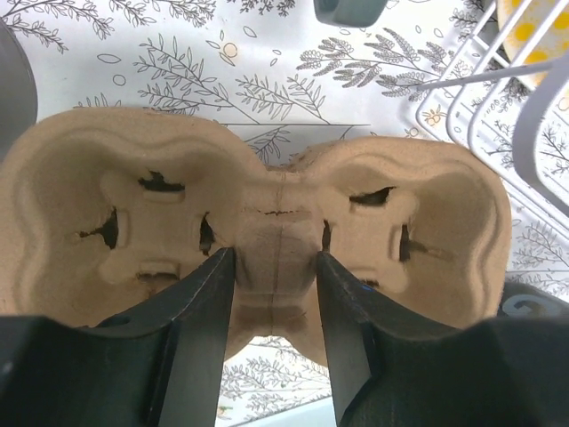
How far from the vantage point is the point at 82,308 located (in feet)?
0.520

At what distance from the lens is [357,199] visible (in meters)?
0.190

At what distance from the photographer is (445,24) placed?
203mm

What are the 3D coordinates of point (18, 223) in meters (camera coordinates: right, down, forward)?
(-0.100, 0.003, 0.132)

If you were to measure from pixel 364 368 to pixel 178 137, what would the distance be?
110 mm

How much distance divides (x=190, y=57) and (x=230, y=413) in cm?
26.4

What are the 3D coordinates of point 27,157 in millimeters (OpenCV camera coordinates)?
(-95, -23, 131)

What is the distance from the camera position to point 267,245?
0.145 metres

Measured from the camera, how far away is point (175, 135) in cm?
13.8

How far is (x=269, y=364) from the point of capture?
270 millimetres

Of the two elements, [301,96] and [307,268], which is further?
[301,96]

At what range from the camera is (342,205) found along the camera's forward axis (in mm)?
187

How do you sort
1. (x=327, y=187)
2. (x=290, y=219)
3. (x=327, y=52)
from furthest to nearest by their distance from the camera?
(x=327, y=52) → (x=327, y=187) → (x=290, y=219)

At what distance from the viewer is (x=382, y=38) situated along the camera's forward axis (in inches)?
7.90

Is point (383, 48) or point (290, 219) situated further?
point (383, 48)

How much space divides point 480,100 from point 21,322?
0.851 feet

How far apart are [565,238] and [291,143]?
0.770 ft

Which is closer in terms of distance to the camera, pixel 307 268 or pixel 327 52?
pixel 307 268

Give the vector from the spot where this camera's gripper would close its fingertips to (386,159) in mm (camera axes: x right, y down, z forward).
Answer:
(48, -43, 2)

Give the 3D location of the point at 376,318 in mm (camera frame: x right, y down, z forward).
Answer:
(22, 23, 77)

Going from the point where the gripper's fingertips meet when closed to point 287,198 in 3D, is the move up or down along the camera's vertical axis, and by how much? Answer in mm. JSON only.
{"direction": "up", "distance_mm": 25}

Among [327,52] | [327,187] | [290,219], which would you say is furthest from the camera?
[327,52]

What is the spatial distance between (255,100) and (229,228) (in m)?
0.084

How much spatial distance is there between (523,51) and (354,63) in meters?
0.089

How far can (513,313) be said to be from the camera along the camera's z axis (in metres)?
0.242

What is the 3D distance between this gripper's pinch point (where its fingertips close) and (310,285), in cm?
2.1

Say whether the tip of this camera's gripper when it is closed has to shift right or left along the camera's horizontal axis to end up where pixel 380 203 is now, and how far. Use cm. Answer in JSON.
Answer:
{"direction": "right", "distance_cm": 5.8}
